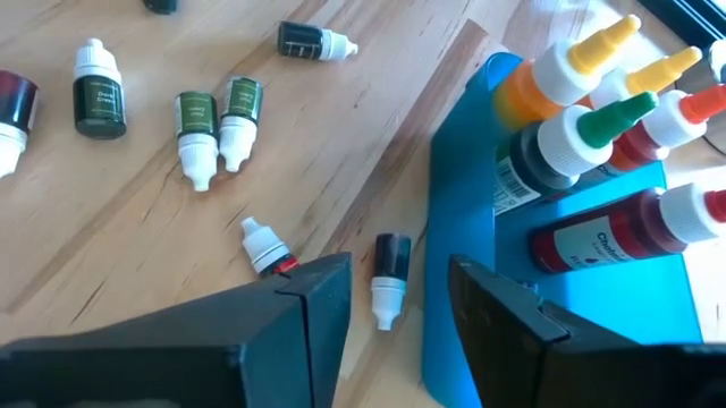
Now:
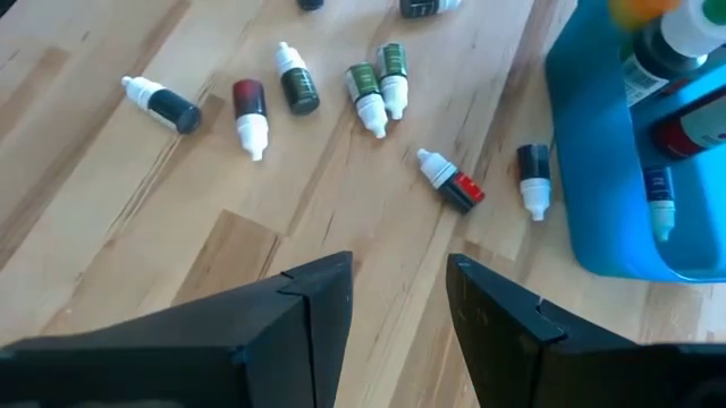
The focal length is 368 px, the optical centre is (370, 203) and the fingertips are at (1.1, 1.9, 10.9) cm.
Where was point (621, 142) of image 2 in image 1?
[482, 251]
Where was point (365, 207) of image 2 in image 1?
[153, 283]
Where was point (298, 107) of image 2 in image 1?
[86, 128]
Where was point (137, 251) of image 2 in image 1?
out of view
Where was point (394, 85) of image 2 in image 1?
[235, 128]
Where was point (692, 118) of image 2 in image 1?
[564, 235]
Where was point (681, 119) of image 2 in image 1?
[554, 233]
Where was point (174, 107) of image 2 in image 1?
out of view
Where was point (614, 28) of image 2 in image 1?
[495, 124]
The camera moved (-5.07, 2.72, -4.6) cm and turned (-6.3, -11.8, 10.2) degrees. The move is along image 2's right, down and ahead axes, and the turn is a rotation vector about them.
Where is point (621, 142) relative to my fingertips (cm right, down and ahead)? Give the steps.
Match in image 1: (482, 251)
Lens distortion: small
With the camera's turn undone = (482, 251) rotated by (6.3, 11.8, -10.2) degrees = (574, 183)
Disparity in x = 574 - 621 = -47 px
Pixels from centre = 574 - 370 = 204 px
Depth = (focal length × move right - pixels from centre × move ahead) / disparity = (368 × (-5.07) - 204 × (-4.6)) / (-47) = (-1865.76 - (-938.4)) / (-47) = -927.36 / (-47) = 19.7 cm
Right of the camera ≈ 13.5 cm
Down from the camera ≈ -3.4 cm
Offset = (right, down, depth) - fingertips = (13.5, -3.4, 19.7) - (1.1, 1.9, 10.9) = (12.4, -5.3, 8.8) cm
Between the fingers? no
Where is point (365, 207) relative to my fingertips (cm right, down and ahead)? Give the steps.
Match in image 1: (153, 283)
Lens distortion: small
With the camera's turn undone = (153, 283) rotated by (6.3, 11.8, -10.2) degrees = (260, 263)
Disparity in x = 260 - 365 = -105 px
Pixels from centre = 260 - 370 = -110 px
Depth = (focal length × move right - pixels from centre × move ahead) / disparity = (368 × (-5.07) - (-110) × (-4.6)) / (-105) = (-1865.76 - 506) / (-105) = -2371.76 / (-105) = 22.6 cm
Right of the camera = (x - centre x) × depth / focal length = (365 - 370) × 22.6 / 368 = -0.3 cm
Down from the camera = (y - centre y) × depth / focal length = (207 - 203) × 22.6 / 368 = 0.2 cm
Offset = (right, down, depth) - fingertips = (-0.3, 0.2, 22.6) - (1.1, 1.9, 10.9) = (-1.4, -1.7, 11.7) cm
Between the fingers? no
